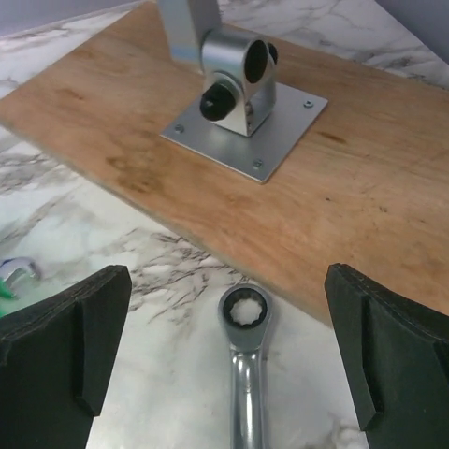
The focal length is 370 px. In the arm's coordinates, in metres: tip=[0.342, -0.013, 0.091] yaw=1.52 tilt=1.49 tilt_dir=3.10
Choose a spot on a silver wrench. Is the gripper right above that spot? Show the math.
Silver wrench: at (246, 337)
Spot straight below the gripper: (243, 333)
Error right in the image ~ 0.002 m
Error up in the image ~ -0.002 m
Image right, in the arm's axes = (cos(yaw), sin(yaw)) = (cos(1.52), sin(1.52)) = (0.051, 0.999)
Image up, in the arm's axes = (-sin(yaw), cos(yaw)) = (-0.999, 0.051)
Move = error right * image right + error up * image up = 0.002 * (0.051, 0.999) + (-0.002) * (-0.999, 0.051) = (0.002, 0.002) m
Target = tip + move = (0.342, -0.013) + (0.002, 0.002) = (0.344, -0.011) m
Distance to move = sqrt(0.002**2 + 0.002**2) = 0.003 m
Lined up (within 0.02 m)? 0.003 < 0.02, so yes
